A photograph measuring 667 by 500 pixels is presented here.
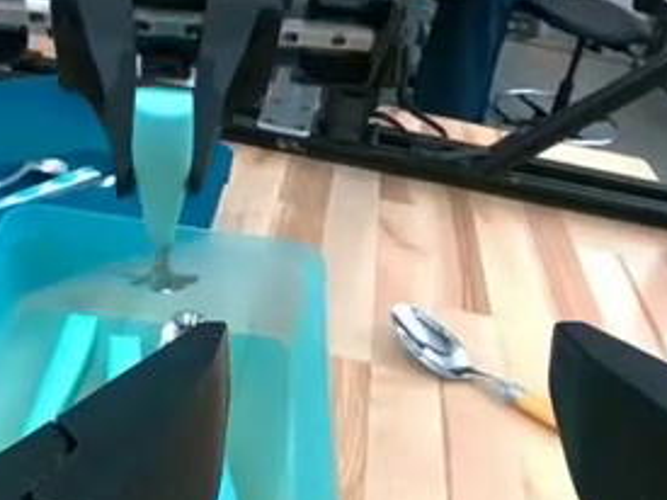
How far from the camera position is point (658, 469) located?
80mm

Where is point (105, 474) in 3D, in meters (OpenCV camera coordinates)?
(-0.019, 0.018, 0.065)

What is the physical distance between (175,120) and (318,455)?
170 millimetres

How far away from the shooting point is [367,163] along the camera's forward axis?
74.5cm

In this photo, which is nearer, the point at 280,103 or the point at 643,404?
the point at 643,404

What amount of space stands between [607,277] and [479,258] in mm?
111

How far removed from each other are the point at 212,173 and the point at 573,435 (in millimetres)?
482

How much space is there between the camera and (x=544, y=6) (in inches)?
92.64

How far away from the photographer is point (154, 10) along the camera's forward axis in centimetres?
30.2

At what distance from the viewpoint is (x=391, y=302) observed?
1.843 ft

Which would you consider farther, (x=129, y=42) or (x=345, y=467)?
(x=345, y=467)

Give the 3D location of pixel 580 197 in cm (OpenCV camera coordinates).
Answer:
(23.6, -5.0, 75.5)

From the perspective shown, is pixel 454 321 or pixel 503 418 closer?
pixel 503 418

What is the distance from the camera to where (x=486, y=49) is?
80.45 inches

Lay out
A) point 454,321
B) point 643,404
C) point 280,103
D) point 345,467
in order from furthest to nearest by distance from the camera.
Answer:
point 280,103 → point 454,321 → point 345,467 → point 643,404

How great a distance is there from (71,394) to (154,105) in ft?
0.77

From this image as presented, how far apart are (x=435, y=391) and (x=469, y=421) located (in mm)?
28

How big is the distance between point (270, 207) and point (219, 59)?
0.36 metres

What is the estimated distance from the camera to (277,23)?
0.980 ft

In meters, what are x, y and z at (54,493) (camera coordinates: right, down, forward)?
(-0.022, 0.019, 0.061)

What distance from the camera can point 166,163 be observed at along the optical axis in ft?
0.83

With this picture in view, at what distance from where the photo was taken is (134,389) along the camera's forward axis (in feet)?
0.27

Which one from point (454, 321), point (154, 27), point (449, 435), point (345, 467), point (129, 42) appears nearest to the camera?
point (129, 42)
